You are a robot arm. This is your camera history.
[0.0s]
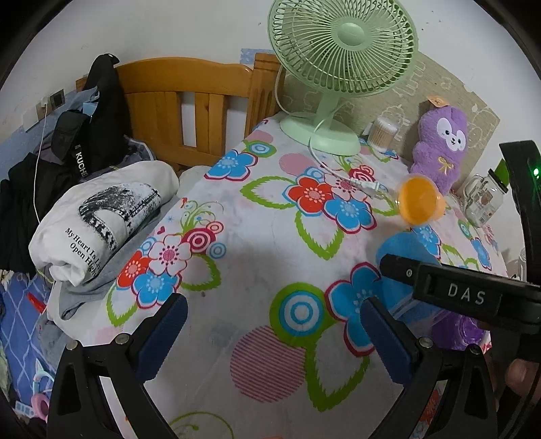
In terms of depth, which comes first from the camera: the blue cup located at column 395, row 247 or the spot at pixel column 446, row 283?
The spot at pixel column 446, row 283.

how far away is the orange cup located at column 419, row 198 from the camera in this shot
Approx. 25 cm.

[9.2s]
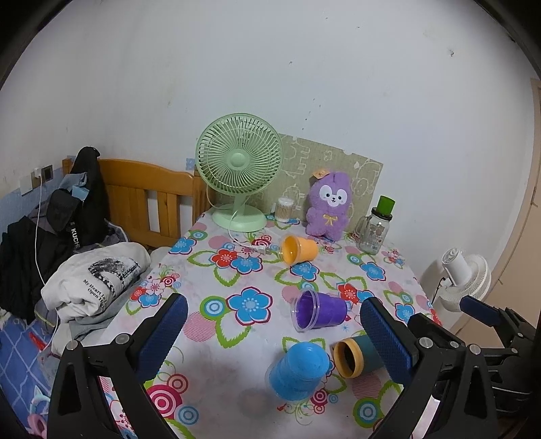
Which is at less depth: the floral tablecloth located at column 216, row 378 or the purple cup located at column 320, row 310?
The floral tablecloth.

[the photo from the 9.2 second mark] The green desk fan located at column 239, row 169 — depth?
Approx. 47 cm.

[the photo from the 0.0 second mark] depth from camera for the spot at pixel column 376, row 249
Approx. 22 cm.

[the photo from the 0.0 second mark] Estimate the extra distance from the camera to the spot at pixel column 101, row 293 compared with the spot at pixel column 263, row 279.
Approx. 8 cm.

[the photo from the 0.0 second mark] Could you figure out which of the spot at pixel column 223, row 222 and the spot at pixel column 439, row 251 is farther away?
The spot at pixel column 439, row 251.

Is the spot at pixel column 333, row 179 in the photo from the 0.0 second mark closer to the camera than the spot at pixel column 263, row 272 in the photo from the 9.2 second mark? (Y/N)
Y.

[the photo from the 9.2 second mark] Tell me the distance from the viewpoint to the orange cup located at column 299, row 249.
Approx. 46 cm.

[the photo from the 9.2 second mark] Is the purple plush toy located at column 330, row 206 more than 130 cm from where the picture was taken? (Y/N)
N.

